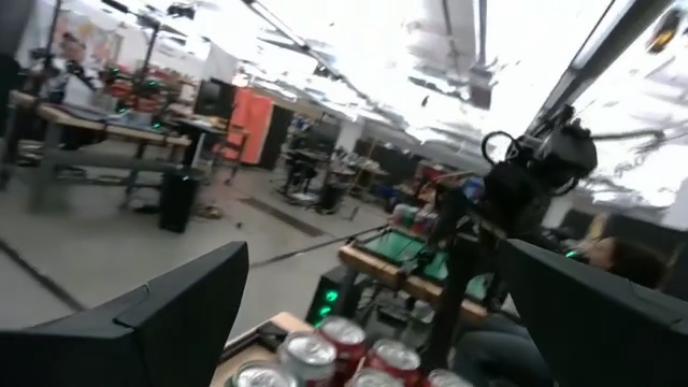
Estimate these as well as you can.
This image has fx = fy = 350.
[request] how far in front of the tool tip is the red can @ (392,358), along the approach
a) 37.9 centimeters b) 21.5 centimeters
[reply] b
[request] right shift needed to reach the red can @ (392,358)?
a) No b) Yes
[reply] b
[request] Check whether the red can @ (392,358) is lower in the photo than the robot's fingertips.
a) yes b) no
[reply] a
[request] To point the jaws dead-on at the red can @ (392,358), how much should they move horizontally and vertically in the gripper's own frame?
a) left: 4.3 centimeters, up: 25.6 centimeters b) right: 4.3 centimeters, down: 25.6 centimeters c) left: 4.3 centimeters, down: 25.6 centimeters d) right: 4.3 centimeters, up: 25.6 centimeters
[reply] b
